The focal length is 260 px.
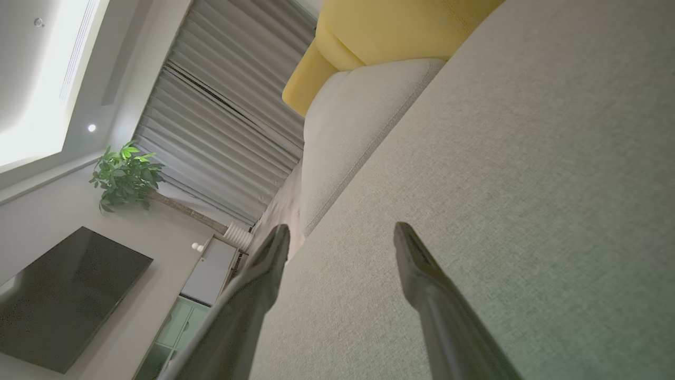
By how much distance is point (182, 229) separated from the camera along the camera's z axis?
130.39 inches

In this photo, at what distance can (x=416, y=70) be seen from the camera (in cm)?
58.9

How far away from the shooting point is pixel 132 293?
235.5cm

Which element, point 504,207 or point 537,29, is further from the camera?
point 537,29

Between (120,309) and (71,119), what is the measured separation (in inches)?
84.02

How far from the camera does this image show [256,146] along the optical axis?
370.9 cm

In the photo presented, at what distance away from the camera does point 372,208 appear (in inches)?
12.51

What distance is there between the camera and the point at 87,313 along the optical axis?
192.2 centimetres

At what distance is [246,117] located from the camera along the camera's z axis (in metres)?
3.53

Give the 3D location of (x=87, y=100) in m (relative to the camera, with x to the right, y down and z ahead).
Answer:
(-2.747, -1.216, 2.726)

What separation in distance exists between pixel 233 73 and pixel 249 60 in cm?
26.7

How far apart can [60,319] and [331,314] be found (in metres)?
2.60

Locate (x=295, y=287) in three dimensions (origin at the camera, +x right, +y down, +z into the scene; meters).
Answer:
(-0.064, 0.115, 0.390)

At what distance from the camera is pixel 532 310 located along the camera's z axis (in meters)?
0.14

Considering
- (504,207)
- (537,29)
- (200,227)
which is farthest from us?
(200,227)

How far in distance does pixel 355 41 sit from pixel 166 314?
2363 millimetres

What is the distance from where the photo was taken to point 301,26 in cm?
311.0

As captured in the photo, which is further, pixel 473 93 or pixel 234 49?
pixel 234 49

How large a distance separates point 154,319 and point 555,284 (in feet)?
9.74

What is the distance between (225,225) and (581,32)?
12.443 feet

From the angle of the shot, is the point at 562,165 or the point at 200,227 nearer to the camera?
the point at 562,165

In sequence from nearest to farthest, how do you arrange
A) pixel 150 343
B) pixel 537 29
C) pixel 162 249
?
pixel 537 29
pixel 150 343
pixel 162 249

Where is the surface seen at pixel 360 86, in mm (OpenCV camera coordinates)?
(83, -452, 936)
